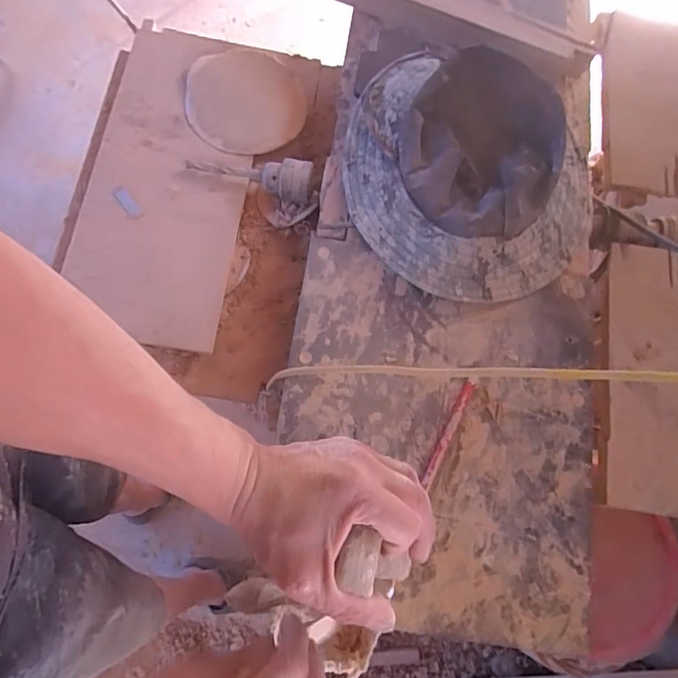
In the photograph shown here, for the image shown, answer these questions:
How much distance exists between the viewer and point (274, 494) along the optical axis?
29.6 centimetres

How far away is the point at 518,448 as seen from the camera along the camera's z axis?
0.526 metres

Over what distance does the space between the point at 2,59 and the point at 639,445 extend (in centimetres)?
208.5

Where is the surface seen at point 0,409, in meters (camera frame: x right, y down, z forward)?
(-0.160, 0.033, 0.229)

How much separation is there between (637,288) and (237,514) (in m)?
0.549

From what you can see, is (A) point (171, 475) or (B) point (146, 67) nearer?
(A) point (171, 475)

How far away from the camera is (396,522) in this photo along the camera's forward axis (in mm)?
289

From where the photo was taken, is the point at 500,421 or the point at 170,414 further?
the point at 500,421

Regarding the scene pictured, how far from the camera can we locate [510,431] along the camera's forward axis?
0.530 m

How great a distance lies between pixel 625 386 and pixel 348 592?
43.4 centimetres

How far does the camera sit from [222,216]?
25.55 inches

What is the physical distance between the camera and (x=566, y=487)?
1.693ft

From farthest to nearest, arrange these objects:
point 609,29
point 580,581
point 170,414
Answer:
point 609,29 > point 580,581 > point 170,414

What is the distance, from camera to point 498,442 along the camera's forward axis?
0.526 m

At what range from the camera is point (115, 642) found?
0.634 m

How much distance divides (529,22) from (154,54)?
1.796 feet

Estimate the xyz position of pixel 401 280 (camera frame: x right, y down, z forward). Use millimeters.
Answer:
(74, -69, 572)

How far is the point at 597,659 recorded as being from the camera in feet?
2.470

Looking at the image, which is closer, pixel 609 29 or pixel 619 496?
pixel 619 496

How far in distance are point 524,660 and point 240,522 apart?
1099 millimetres

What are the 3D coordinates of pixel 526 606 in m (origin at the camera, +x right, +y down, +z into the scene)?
(0.187, 0.267, 0.484)

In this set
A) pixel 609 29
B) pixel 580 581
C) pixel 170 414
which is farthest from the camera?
pixel 609 29

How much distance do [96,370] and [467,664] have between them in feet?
3.945
